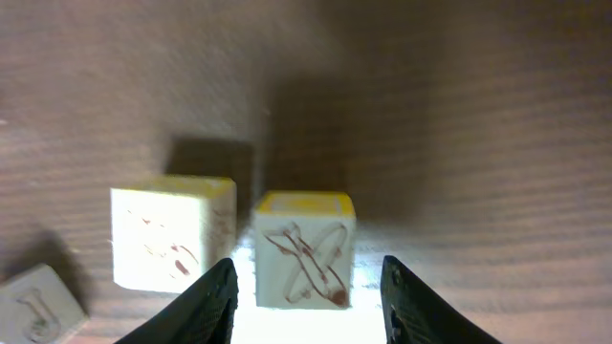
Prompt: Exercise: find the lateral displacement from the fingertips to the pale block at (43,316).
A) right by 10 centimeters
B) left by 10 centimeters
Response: B) left by 10 centimeters

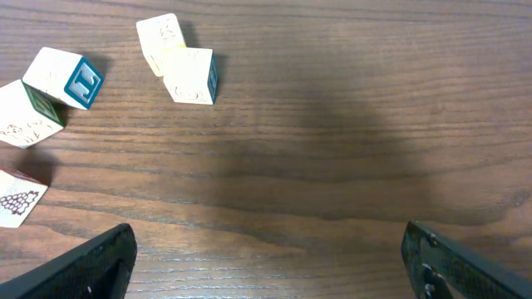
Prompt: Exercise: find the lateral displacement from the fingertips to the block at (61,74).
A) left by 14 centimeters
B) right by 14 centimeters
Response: A) left by 14 centimeters

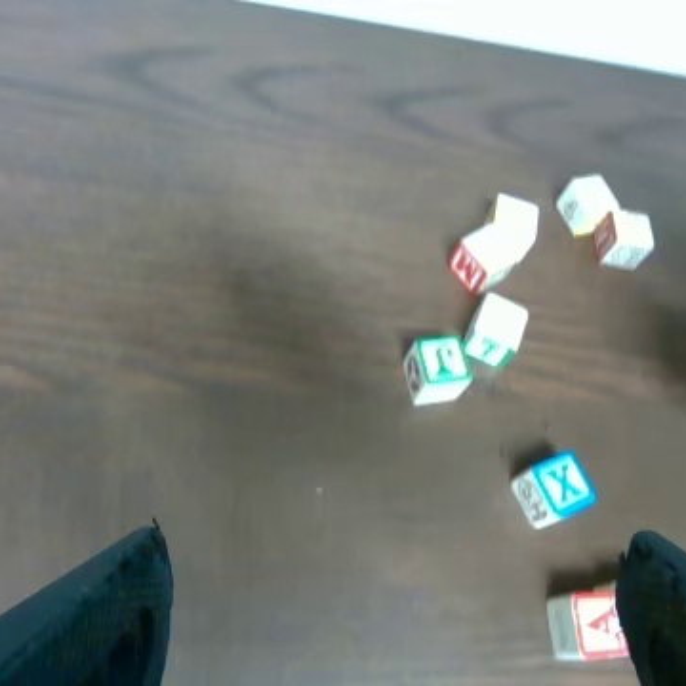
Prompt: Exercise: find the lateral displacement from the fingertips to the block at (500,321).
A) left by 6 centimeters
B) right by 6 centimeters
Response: B) right by 6 centimeters

